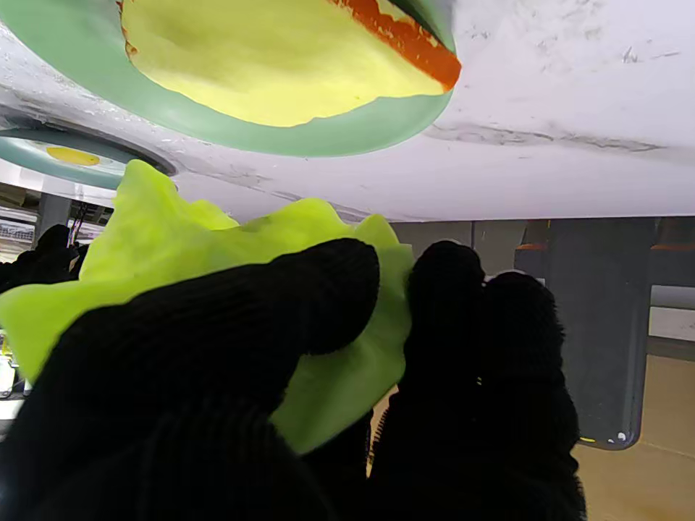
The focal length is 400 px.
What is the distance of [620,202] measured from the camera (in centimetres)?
32.7

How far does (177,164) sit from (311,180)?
0.152 meters

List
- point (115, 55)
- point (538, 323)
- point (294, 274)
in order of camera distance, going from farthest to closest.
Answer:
point (115, 55), point (538, 323), point (294, 274)

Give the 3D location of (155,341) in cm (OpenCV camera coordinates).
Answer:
(-3.0, 1.3, 6.0)

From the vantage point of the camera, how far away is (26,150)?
1.215 feet

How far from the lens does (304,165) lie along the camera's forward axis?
36.1 centimetres

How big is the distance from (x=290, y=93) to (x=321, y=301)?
0.424ft

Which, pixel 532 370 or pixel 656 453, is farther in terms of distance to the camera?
pixel 656 453

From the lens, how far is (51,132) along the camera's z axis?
1.130 ft

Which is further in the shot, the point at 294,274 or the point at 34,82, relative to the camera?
the point at 34,82

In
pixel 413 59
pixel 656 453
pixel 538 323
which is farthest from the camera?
pixel 656 453

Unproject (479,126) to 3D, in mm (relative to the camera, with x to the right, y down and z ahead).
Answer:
(75, -77, 233)

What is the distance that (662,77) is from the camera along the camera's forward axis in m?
0.166

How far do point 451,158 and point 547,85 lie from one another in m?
0.108

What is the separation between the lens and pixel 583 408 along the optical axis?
1.253 feet

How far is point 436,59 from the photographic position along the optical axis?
0.132 m

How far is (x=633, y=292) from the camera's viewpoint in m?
0.366

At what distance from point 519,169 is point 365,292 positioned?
240 mm

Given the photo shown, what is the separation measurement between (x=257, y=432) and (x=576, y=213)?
0.393 meters

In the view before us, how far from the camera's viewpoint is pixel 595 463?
14.84 inches

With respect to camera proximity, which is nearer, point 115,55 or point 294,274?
point 294,274

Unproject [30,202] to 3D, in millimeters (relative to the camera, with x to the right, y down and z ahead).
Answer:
(-1239, -225, 1474)

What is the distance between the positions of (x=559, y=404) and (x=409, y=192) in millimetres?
320
